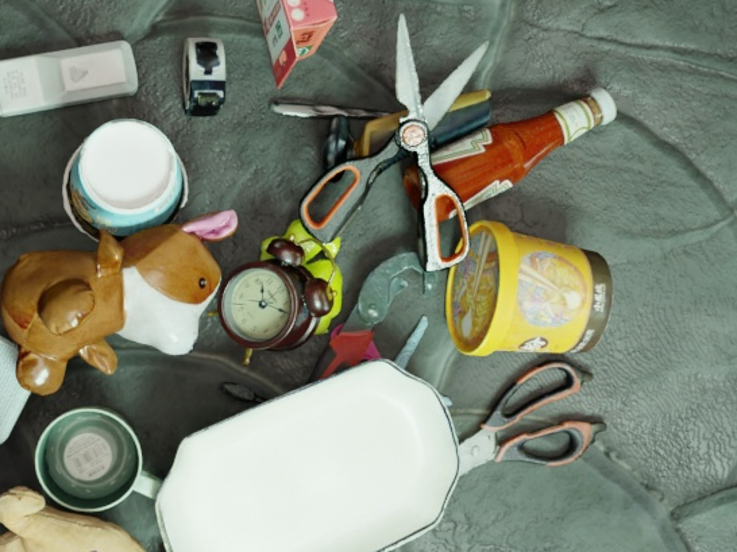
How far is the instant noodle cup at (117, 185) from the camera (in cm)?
104.6
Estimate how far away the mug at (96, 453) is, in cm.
103.2
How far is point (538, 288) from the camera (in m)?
1.040
